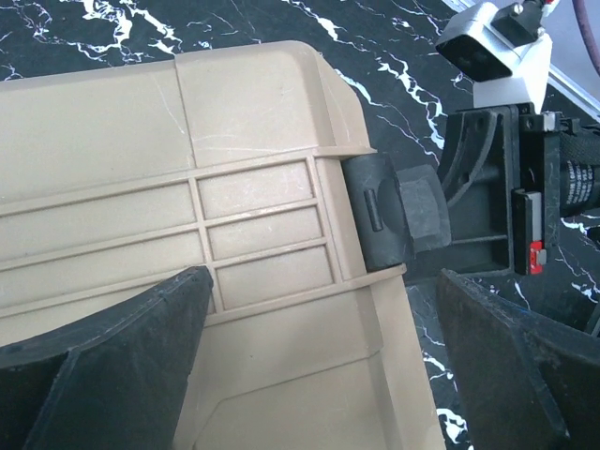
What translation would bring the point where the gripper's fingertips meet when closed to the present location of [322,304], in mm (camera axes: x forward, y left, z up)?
(9, -1, -12)

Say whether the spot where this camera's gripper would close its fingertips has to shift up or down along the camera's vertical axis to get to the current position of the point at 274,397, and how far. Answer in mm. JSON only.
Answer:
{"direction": "down", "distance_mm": 46}

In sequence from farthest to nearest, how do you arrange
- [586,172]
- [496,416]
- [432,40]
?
[432,40]
[586,172]
[496,416]

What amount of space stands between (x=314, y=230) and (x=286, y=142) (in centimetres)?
3.7

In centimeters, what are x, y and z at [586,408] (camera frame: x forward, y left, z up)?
(6.1, -4.6, -2.9)

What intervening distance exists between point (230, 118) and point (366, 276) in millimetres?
83

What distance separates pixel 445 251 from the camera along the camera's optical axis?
0.805ft

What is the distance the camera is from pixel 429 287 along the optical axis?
392 mm

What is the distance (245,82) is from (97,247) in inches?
3.34

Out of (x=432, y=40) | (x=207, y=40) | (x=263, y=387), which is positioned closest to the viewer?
(x=263, y=387)

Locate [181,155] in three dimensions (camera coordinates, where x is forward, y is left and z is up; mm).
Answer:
(159, 45, 27)

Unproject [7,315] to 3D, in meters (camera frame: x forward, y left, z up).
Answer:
(0.146, 0.102, -0.031)

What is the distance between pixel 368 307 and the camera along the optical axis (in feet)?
0.533

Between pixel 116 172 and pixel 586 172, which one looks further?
pixel 586 172

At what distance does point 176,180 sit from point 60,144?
4.4cm

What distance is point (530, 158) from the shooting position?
22.4 centimetres

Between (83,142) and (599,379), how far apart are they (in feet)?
0.556

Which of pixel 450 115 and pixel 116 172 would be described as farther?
pixel 450 115

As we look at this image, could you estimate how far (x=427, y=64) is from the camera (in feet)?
1.386

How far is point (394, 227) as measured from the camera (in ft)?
0.552

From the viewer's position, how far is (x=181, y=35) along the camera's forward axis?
39.5cm

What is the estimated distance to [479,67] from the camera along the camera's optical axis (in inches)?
9.37

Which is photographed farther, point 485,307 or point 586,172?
point 586,172

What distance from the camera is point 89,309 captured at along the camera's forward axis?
0.151 meters

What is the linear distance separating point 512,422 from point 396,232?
92 mm

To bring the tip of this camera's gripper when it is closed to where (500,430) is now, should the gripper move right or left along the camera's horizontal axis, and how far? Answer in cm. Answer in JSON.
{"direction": "right", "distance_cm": 4.0}

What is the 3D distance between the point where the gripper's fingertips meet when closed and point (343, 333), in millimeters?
27
